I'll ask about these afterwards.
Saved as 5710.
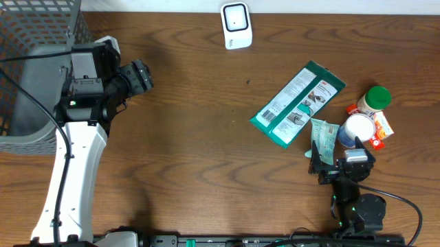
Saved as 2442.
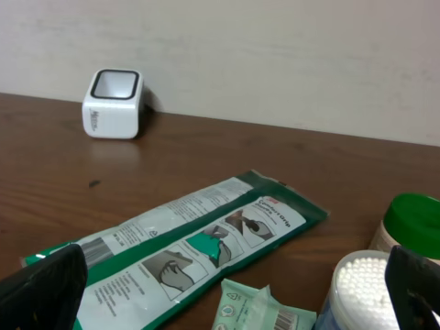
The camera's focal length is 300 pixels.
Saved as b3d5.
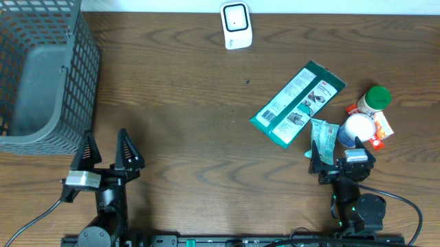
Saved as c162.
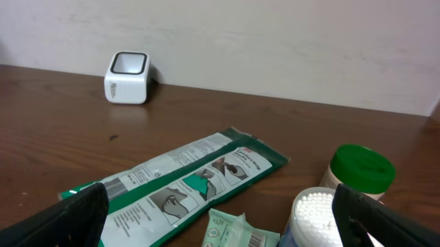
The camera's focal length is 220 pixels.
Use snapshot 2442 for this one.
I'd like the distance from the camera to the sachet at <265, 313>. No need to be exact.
about 236 millimetres
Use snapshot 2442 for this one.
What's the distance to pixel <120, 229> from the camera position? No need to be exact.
about 315 millimetres
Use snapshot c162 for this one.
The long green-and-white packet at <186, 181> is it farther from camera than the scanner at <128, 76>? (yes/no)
no
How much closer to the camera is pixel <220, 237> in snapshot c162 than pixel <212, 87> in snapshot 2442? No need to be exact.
361 millimetres
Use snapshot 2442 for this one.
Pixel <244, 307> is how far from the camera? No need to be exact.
about 236 millimetres
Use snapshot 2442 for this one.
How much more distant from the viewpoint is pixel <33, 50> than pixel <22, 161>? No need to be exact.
about 168 millimetres
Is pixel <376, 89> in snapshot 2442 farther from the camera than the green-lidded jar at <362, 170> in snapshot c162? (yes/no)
yes
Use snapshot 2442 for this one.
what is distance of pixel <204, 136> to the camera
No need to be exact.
about 545 millimetres
